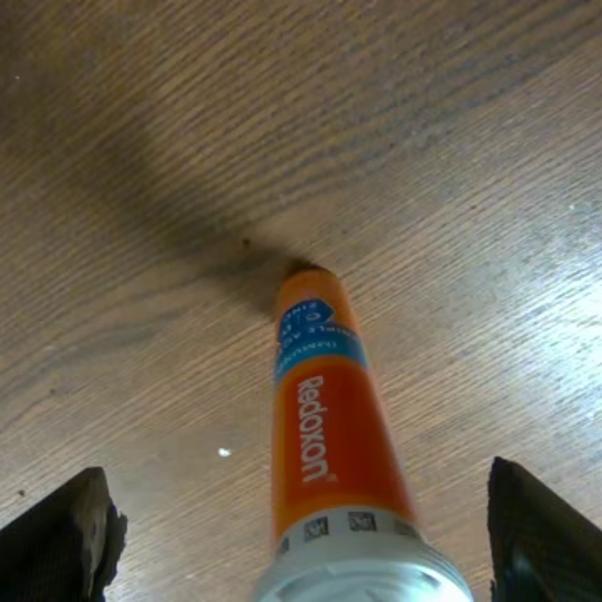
the orange-banded bottle at pixel x=355, y=554 left-right relation to gripper:
right
